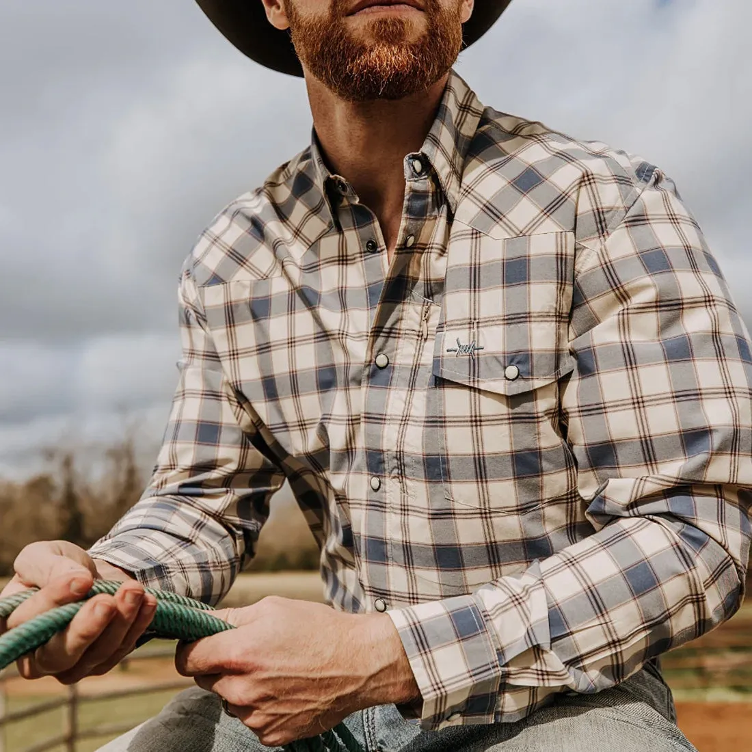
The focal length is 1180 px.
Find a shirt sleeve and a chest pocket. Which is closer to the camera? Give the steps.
Shirt sleeve: pixel (197, 478), depth ≈ 102.0 cm
Chest pocket: pixel (503, 370), depth ≈ 89.6 cm
Depths: 89.6 < 102.0
Closer to the camera: chest pocket
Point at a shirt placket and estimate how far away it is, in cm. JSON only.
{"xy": [381, 380], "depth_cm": 93.6}
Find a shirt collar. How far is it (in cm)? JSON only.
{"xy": [433, 148], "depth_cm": 95.1}
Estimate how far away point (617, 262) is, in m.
0.879
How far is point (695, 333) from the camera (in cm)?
84.8
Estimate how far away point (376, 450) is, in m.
0.927
